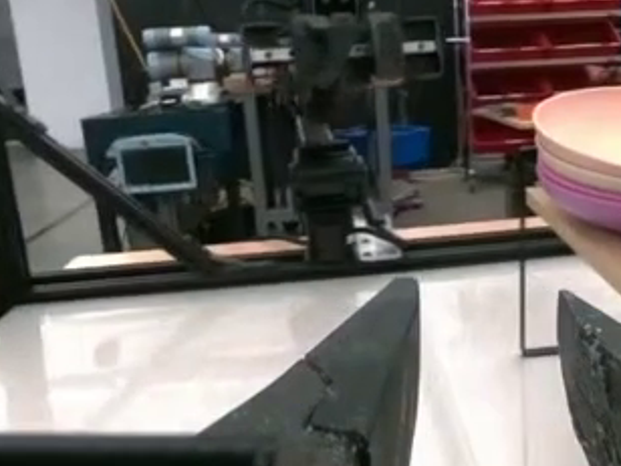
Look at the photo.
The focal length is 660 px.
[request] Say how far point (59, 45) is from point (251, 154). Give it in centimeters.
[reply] Around 268.0 centimeters.
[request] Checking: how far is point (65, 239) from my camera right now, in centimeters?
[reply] It's roughly 358.8 centimeters from the lens.
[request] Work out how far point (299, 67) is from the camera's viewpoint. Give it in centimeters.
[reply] Approximately 56.3 centimeters.
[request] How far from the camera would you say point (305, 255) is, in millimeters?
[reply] Approximately 815 millimeters.
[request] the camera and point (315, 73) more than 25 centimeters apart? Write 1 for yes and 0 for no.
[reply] 1
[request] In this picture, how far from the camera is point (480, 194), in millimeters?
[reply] Point (480, 194) sits about 3782 millimeters away.
